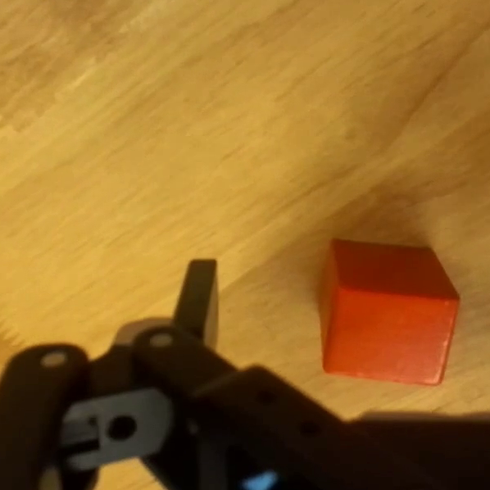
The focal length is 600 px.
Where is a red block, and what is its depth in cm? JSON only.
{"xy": [390, 295], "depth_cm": 15.8}
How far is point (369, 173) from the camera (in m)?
0.181
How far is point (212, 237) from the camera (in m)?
0.192
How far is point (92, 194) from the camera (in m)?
0.190
